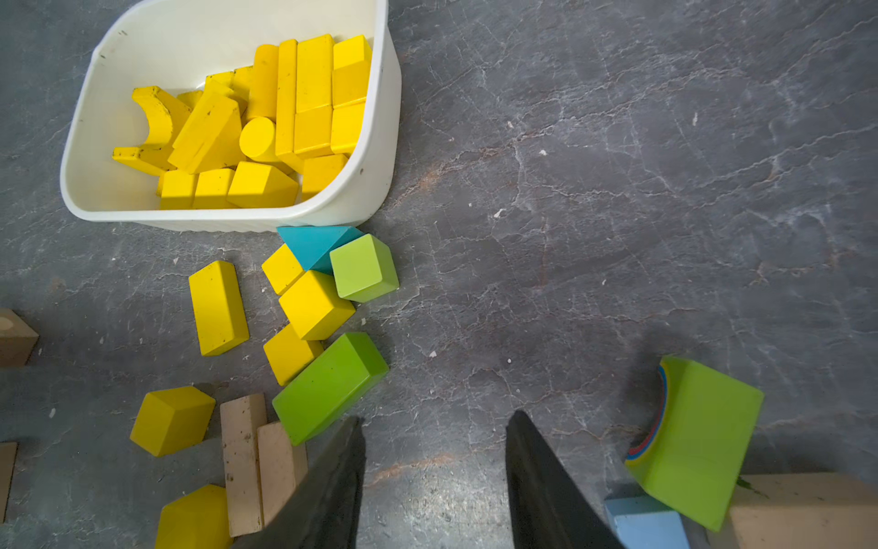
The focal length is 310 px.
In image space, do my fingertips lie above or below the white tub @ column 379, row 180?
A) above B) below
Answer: B
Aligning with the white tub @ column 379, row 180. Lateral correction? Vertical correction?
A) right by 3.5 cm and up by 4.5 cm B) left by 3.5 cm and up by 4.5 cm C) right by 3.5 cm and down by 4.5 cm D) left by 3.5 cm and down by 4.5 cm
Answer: B
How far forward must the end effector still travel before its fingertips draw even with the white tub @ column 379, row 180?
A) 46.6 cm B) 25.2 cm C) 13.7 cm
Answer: C
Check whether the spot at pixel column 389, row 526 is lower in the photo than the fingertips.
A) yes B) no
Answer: A
